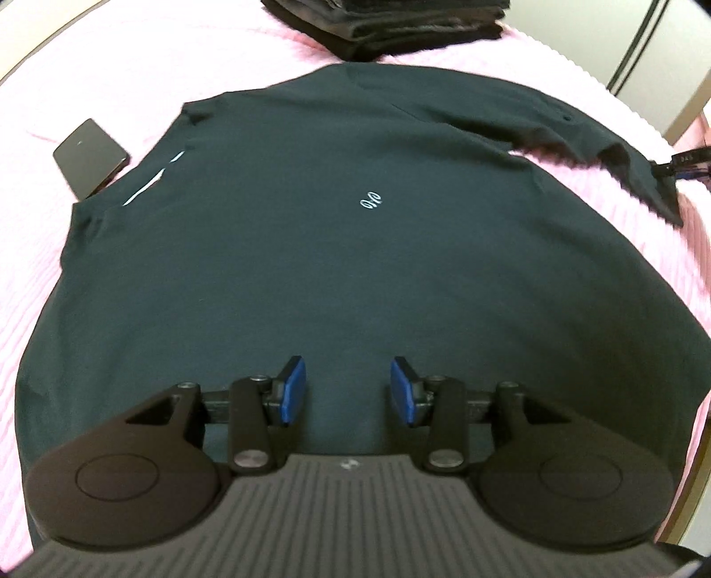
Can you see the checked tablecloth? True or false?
false
Where in the image do you see the small white looped emblem, and how far from the camera (in centimetres)? Not visible? Then just say "absent".
(x=371, y=201), 21.9 centimeters
Find the depth of the pink ribbed fleece blanket located at (x=577, y=89). Not visible? Then just say "absent".
32.3 centimeters
